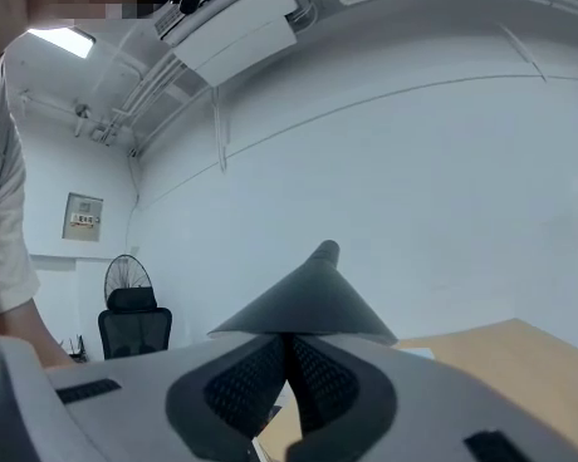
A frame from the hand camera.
### So how far is the surface at (131, 318) from the surface at (138, 222)? [m] Just the number.
1.7

### How far into the scene is the surface at (254, 256), counting from the camera? [m] Just the number.
1.2

### Need to know the nearer one: the surface at (273, 270) or the surface at (199, 299).
surface at (273, 270)

